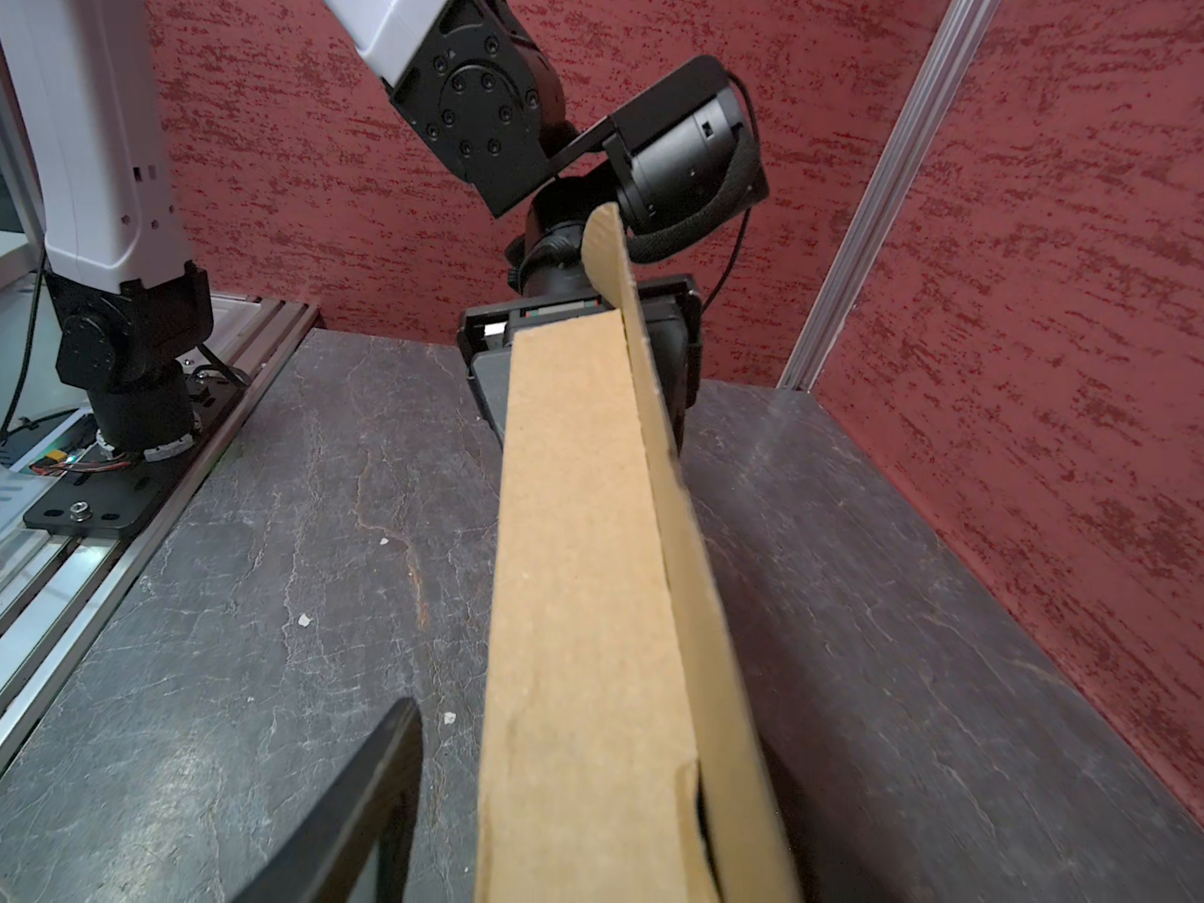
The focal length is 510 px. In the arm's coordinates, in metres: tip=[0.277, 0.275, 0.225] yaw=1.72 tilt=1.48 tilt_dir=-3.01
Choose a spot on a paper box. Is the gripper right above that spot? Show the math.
Paper box: at (583, 585)
Going straight down, the gripper lands at: (547, 727)
Offset right in the image ≈ 0.003 m
Offset up in the image ≈ 0.015 m
Image right, in the arm's axes = (cos(yaw), sin(yaw)) = (cos(1.72), sin(1.72)) = (-0.149, 0.989)
Image up, in the arm's axes = (-sin(yaw), cos(yaw)) = (-0.989, -0.149)
Move = offset right * image right + offset up * image up = 0.003 * (-0.149, 0.989) + 0.015 * (-0.989, -0.149) = (-0.015, 0.001) m
Target = tip + move = (0.277, 0.275) + (-0.015, 0.001) = (0.262, 0.276) m
Distance to move = sqrt((-0.015)^2 + 0.001^2) = 0.015 m
Lined up (within 0.02 m)? 0.015 < 0.02, so yes
